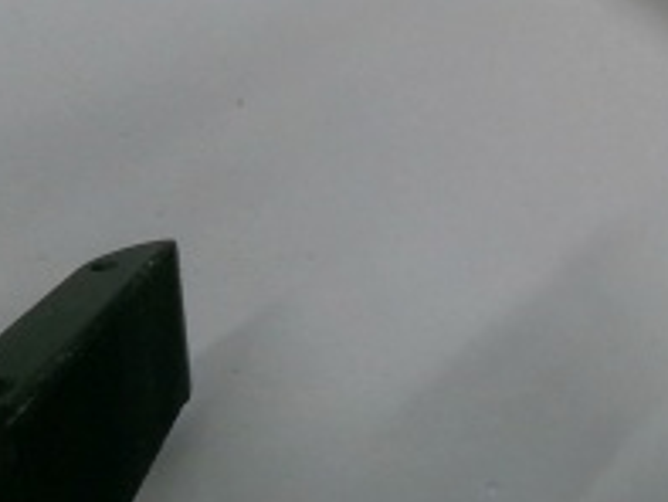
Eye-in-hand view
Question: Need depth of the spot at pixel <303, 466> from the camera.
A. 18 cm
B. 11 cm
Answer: B.

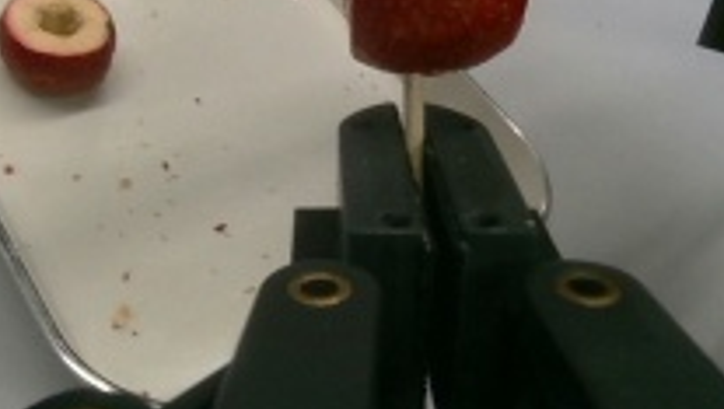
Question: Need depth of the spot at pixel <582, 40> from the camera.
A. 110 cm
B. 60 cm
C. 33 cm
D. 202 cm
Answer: C.

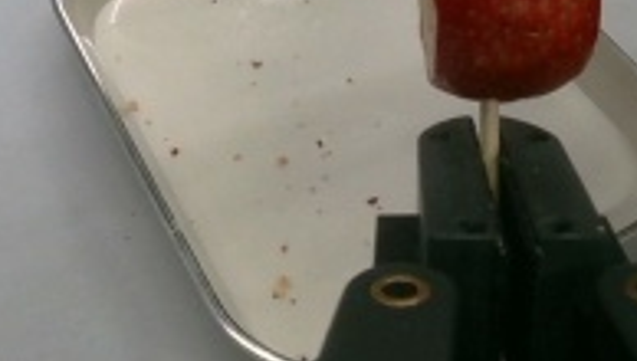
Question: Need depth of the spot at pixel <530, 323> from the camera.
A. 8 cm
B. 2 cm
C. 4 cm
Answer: A.

